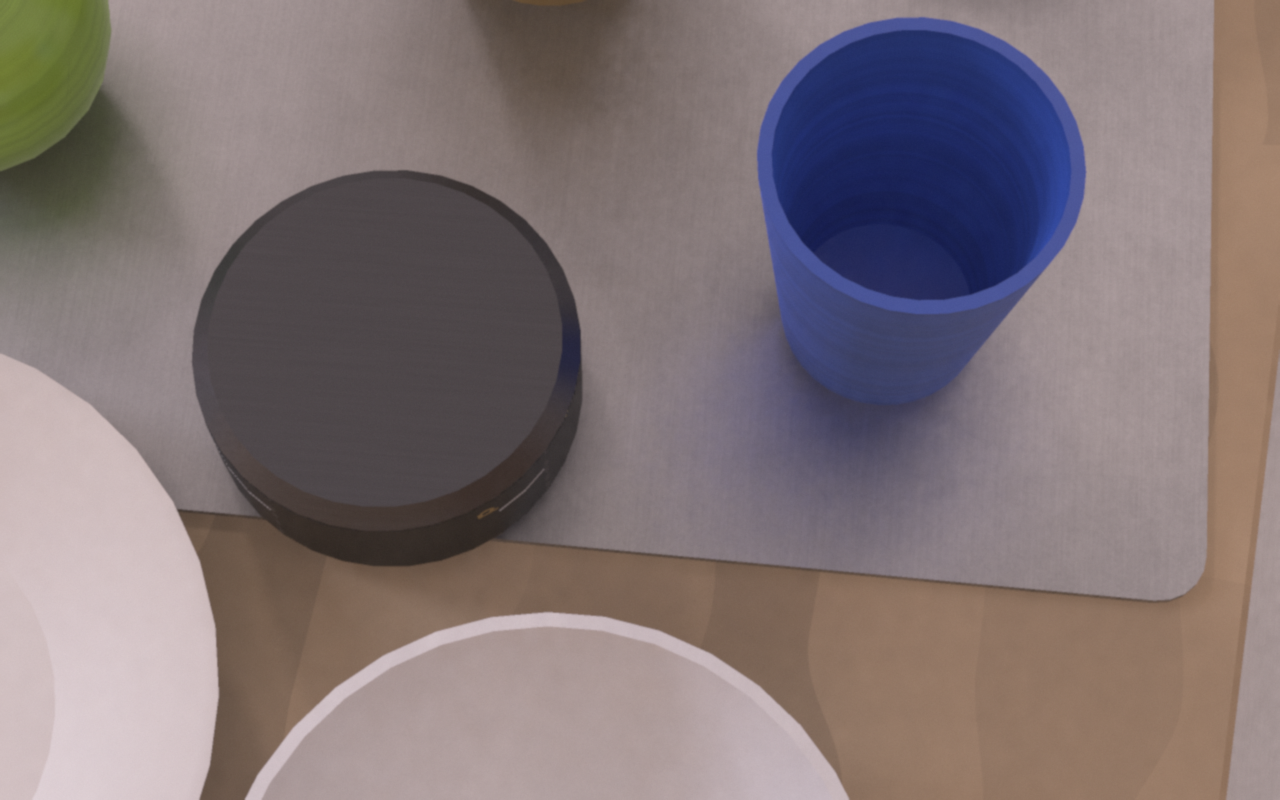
In this image, the depth of the cup at x=912, y=200 is roughly 562 mm.
The can at x=390, y=367 and the surface at x=264, y=418 are 29 mm apart.
The z-distance from the camera to the surface at x=896, y=623 is 545 mm.
The can at x=390, y=367 appears at a camera distance of 526 mm.
